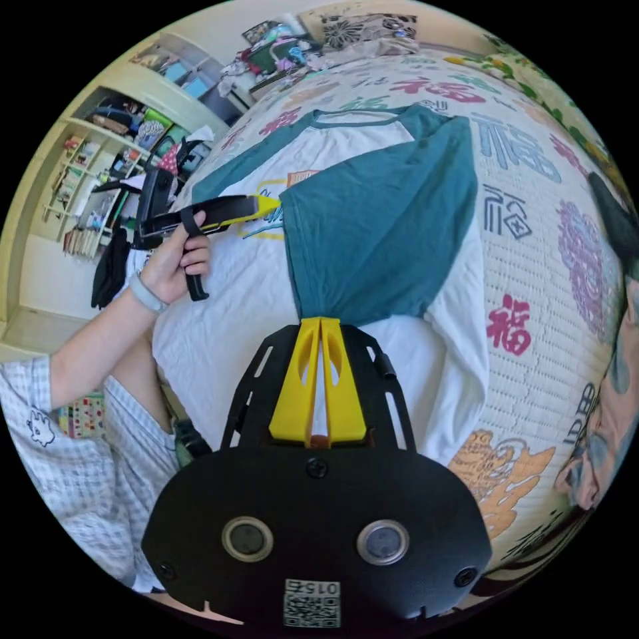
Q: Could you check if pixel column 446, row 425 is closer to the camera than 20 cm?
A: Yes.
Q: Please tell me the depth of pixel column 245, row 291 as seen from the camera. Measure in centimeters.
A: 22.4
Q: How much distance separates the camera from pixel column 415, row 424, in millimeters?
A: 130
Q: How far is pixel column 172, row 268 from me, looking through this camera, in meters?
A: 0.185
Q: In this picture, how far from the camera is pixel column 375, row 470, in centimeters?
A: 4.3
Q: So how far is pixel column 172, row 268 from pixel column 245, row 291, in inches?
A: 4.0
